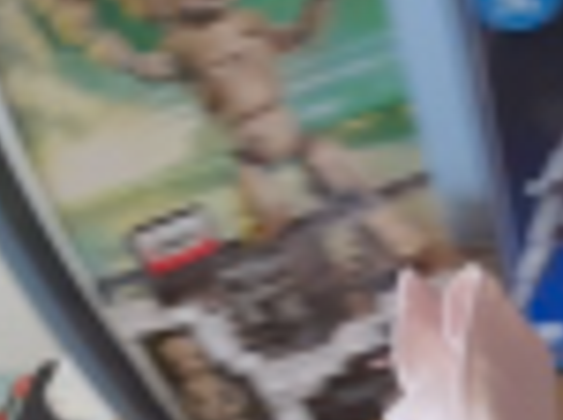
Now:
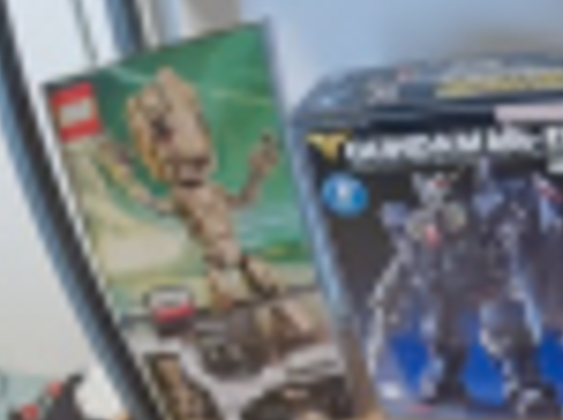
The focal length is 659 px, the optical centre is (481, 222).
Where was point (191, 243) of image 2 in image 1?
[207, 129]
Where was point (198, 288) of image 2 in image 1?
[223, 208]
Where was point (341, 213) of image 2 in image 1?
[508, 26]
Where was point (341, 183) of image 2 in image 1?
out of view
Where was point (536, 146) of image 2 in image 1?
out of view
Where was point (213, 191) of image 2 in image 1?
[245, 27]
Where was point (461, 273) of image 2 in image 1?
out of view
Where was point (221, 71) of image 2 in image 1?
out of view
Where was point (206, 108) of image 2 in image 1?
out of view
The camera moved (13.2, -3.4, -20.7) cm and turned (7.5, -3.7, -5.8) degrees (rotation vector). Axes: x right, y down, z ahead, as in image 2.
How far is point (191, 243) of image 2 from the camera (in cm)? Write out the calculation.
In image 1: (207, 129)
Lens distortion: too large to triangulate
Depth ≈ 49.8 cm
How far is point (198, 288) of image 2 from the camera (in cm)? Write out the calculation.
In image 1: (223, 208)
Lens distortion: too large to triangulate
Depth ≈ 51.4 cm
